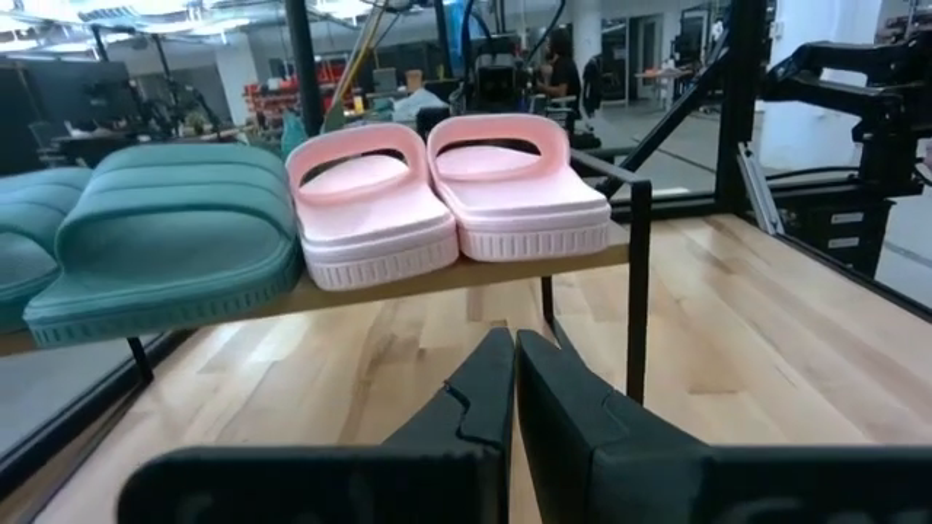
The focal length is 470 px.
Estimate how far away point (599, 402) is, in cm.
7.0
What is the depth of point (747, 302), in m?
0.533
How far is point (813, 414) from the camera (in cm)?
37.0
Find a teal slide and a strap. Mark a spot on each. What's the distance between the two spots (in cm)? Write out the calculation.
Teal slide: at (179, 253), depth ≈ 24.3 cm
Strap: at (529, 128), depth ≈ 31.5 cm
Difference across the image ≈ 20.9 cm
Depth difference = 31.5 − 24.3 = 7.2 cm
Total distance = √(difference across the image² + depth difference²) = √(20.9² + 7.2²) = 22.1 cm
